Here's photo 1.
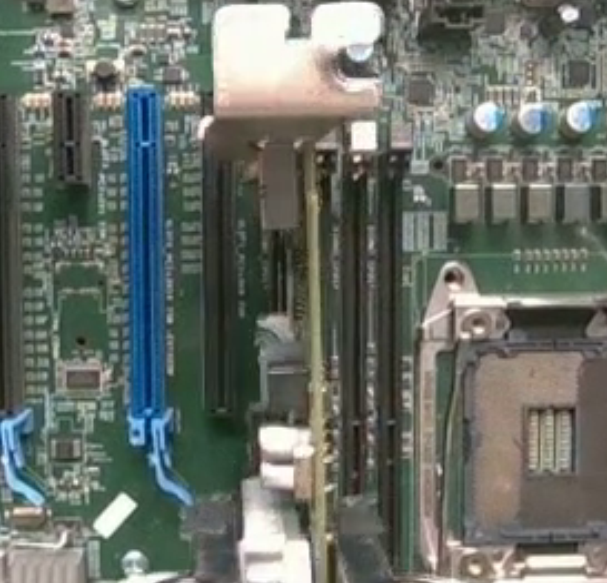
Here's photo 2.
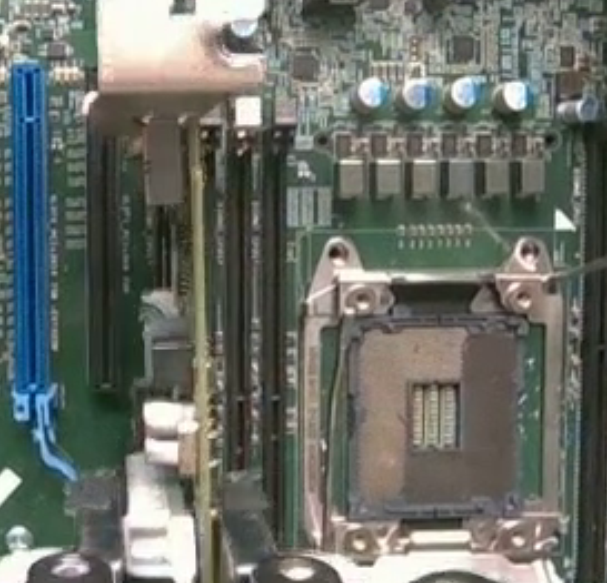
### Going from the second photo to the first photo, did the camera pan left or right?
Left

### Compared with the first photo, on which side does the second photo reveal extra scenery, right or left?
Right

